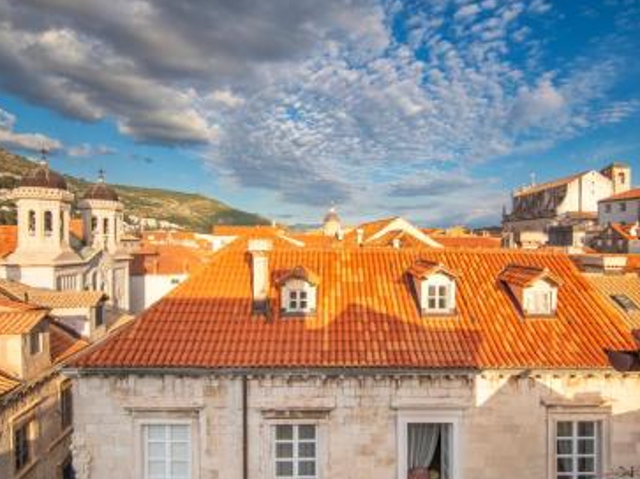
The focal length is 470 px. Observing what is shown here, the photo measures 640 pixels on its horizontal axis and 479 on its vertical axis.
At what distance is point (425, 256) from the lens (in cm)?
1555

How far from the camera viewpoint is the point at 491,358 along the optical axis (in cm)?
1217

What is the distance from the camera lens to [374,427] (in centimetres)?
1181

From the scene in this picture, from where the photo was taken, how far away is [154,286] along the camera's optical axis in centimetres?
5003

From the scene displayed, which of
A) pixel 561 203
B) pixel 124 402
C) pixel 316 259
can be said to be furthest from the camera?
pixel 561 203

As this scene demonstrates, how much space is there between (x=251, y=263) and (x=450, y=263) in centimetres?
660

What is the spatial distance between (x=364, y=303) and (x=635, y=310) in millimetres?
11845

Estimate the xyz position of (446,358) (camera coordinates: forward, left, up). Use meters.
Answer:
(12.05, -3.22, -3.07)

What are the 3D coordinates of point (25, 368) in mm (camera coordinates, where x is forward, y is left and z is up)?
(14084, 9130, -4040)

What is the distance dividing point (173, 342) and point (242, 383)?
213cm

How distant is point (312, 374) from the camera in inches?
463

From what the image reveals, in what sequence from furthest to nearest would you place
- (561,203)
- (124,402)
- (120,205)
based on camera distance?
(561,203), (120,205), (124,402)

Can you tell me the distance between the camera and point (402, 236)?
4282cm

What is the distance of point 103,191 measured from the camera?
47.9 metres

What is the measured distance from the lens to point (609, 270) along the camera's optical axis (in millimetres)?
22176

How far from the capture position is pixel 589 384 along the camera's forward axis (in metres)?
12.3

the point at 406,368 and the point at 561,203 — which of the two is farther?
the point at 561,203

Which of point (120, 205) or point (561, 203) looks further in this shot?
point (561, 203)

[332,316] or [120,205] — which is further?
[120,205]

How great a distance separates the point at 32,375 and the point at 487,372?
44.7 ft

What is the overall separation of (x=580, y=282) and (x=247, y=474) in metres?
11.6

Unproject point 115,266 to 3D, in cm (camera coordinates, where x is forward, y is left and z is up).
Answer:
(4283, 1907, -264)

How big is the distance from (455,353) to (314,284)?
4.20 m
